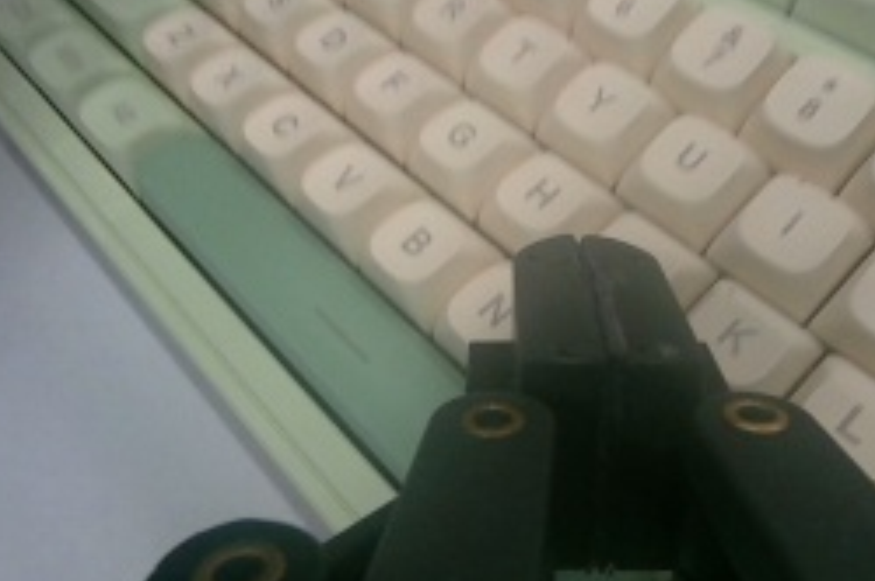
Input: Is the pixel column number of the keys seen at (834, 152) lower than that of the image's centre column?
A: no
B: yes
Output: A: no
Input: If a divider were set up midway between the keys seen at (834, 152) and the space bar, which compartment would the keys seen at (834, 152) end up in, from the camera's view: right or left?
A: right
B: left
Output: A: right
